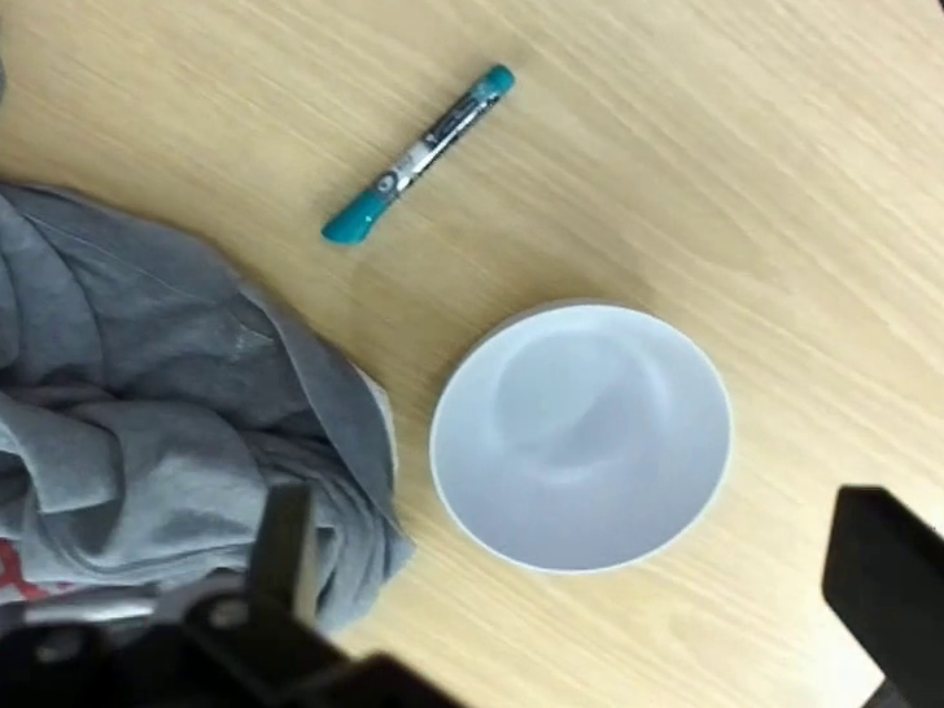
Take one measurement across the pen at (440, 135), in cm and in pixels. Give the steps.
Physical size: about 13.3 cm
Opposite edges: (333, 243), (508, 69)
Size in pixels = sqrt((508 - 333)^2 + (243 - 69)^2) = 247 px
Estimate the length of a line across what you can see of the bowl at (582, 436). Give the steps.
Physical size: about 17.5 cm
Opposite edges: (429, 438), (730, 438)
Size in pixels = 730 - 429 = 301 px
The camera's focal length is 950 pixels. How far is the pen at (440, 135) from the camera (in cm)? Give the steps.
Depth = focal length * physical size / size in pixels = 950 * 13.3 / 247 = 51.2 cm
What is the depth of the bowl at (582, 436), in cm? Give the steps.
Depth = focal length * physical size / size in pixels = 950 * 17.5 / 301 = 55.2 cm
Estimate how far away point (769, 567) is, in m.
0.646
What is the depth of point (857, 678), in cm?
68.4
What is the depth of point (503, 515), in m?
0.579
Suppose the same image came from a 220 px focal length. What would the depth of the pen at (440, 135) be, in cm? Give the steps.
Depth = focal length * physical size / size in pixels = 220 * 13.3 / 247 = 11.8 cm
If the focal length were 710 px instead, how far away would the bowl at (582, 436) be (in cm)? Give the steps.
Depth = focal length * physical size / size in pixels = 710 * 17.5 / 301 = 41.3 cm
